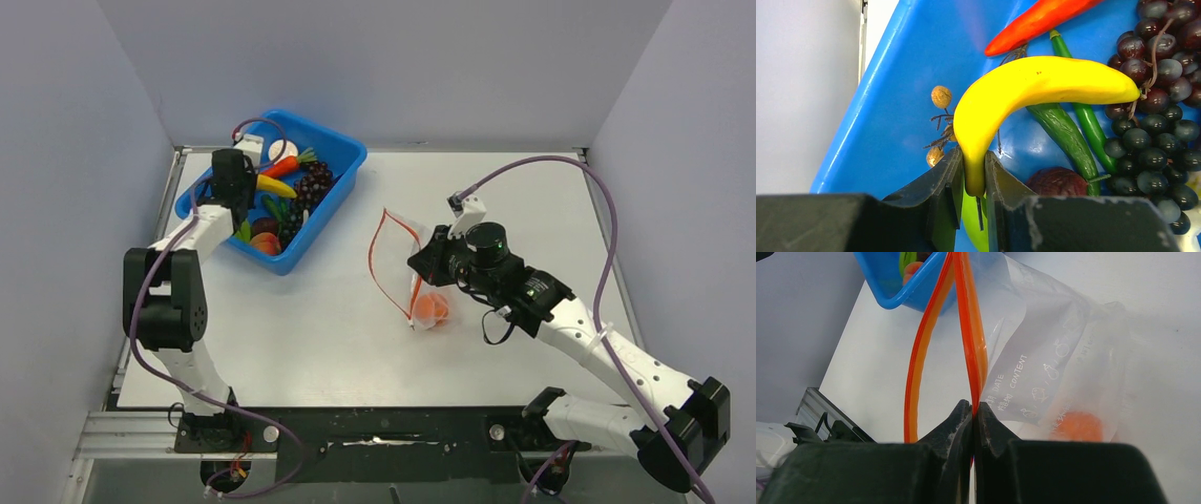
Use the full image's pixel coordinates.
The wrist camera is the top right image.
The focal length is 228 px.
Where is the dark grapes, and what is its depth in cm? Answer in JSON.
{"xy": [1160, 131], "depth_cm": 18.2}
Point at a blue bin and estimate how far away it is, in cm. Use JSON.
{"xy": [898, 105], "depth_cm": 19.1}
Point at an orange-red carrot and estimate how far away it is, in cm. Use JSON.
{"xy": [1034, 21], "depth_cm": 22.6}
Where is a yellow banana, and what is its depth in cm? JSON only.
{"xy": [1029, 86], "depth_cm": 14.2}
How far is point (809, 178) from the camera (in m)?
0.301
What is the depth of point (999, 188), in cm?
8.2
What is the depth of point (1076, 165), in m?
0.211
